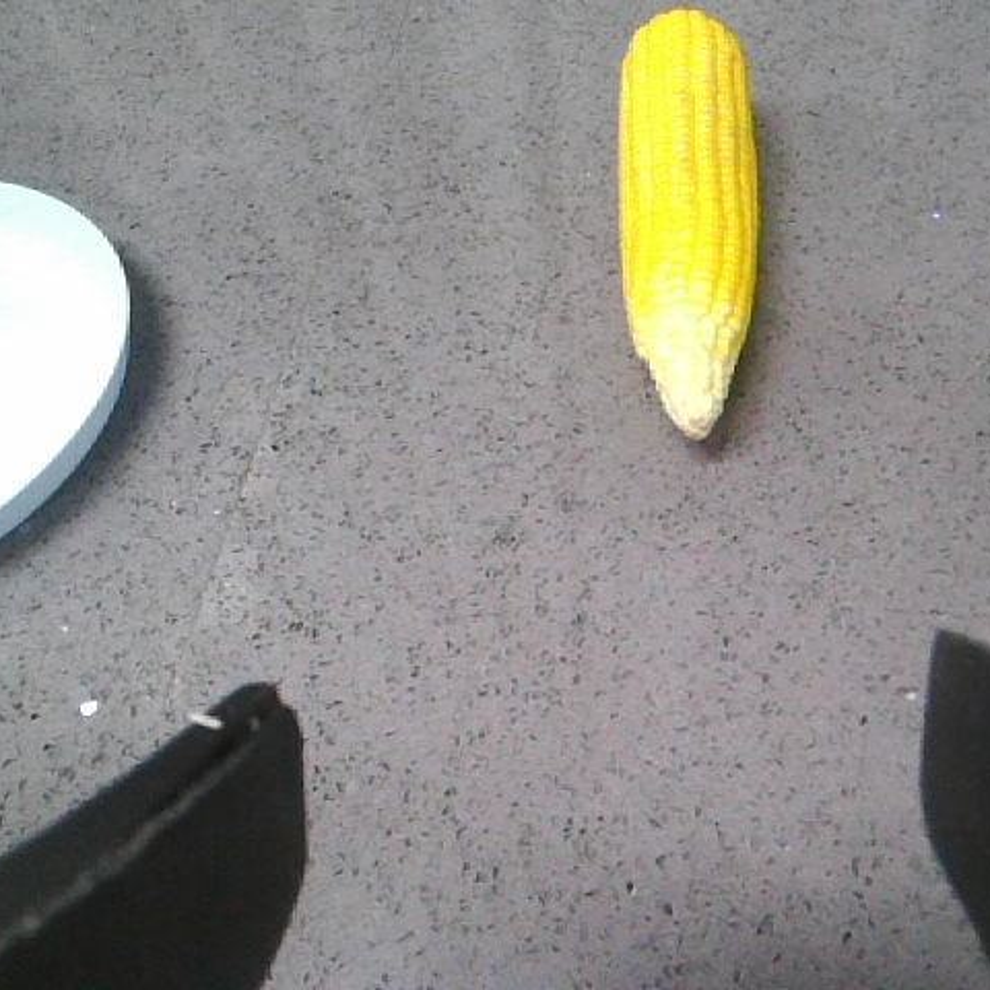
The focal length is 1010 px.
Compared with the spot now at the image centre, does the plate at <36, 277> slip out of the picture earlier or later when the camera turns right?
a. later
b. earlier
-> b
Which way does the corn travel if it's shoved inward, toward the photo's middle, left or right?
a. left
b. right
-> a
